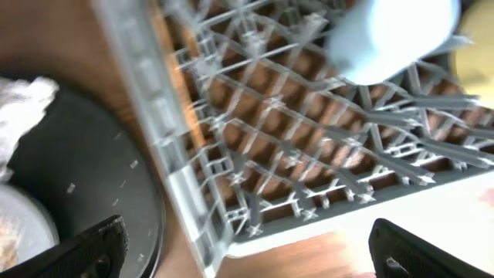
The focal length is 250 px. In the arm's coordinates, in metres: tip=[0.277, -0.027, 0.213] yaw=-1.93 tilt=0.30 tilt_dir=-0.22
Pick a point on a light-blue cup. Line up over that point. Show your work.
Light-blue cup: pixel (394, 31)
Spot straight below the gripper: (253, 143)
Offset right in the image ≈ 0.097 m
Offset up in the image ≈ 0.098 m
Image right, in the arm's axes = (cos(yaw), sin(yaw)) = (cos(-1.93), sin(-1.93)) = (-0.352, -0.936)
Image up, in the arm's axes = (-sin(yaw), cos(yaw)) = (0.936, -0.352)
Move = offset right × image right + offset up × image up = 0.097 × (-0.352, -0.936) + 0.098 × (0.936, -0.352) = (0.058, -0.125) m
Target = tip + move = (0.277, -0.027) + (0.058, -0.125) = (0.335, -0.152) m
Length of the move = √(0.058² + (-0.125)²) = 0.138 m
Lined up before the move (within 0.02 m)? 0.138 ≥ 0.02, so no
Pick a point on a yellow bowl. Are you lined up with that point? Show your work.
Yellow bowl: pixel (481, 66)
Spot straight below the gripper: (253, 143)
Offset right in the image ≈ 0.202 m
Offset up in the image ≈ 0.082 m
Image right, in the arm's axes = (cos(yaw), sin(yaw)) = (cos(-1.93), sin(-1.93)) = (-0.352, -0.936)
Image up, in the arm's axes = (-sin(yaw), cos(yaw)) = (0.936, -0.352)
Move = offset right × image right + offset up × image up = 0.202 × (-0.352, -0.936) + 0.082 × (0.936, -0.352) = (0.006, -0.218) m
Target = tip + move = (0.277, -0.027) + (0.006, -0.218) = (0.283, -0.245) m
Length of the move = √(0.006² + (-0.218)²) = 0.218 m
Lined up (within 0.02 m)? 0.218 ≥ 0.02, so no
